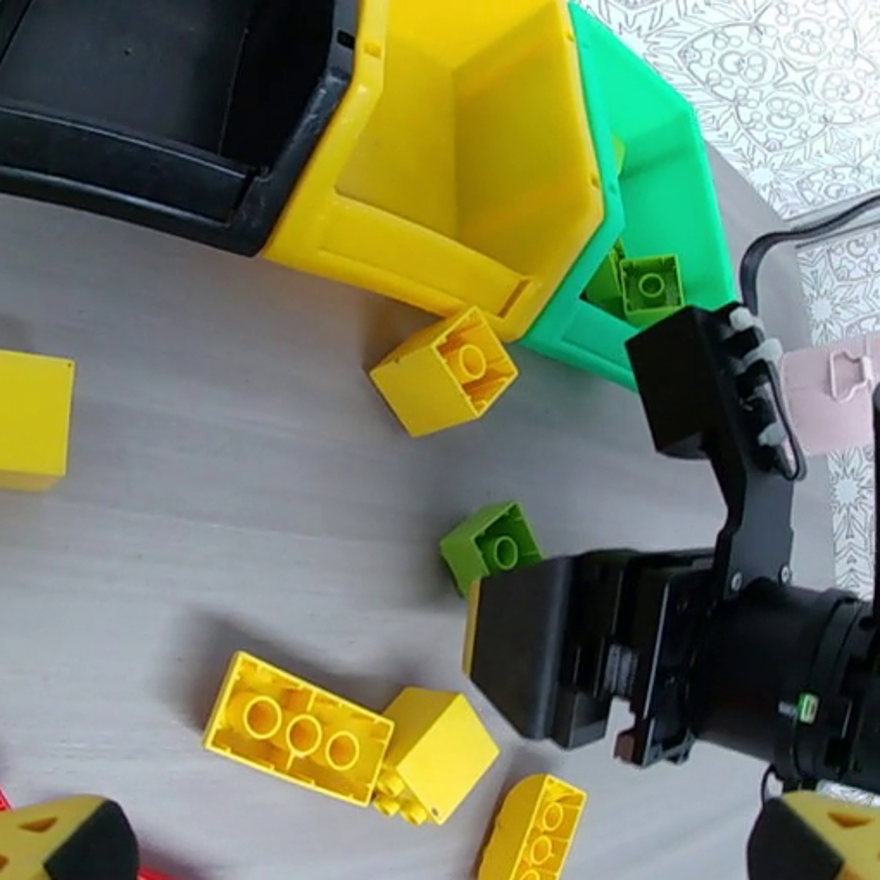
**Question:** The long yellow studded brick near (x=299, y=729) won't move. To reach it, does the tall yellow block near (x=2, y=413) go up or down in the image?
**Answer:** down

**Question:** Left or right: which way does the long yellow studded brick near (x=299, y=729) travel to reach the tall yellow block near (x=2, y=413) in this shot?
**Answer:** left

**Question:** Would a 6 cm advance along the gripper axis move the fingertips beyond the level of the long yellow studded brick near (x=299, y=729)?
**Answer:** no

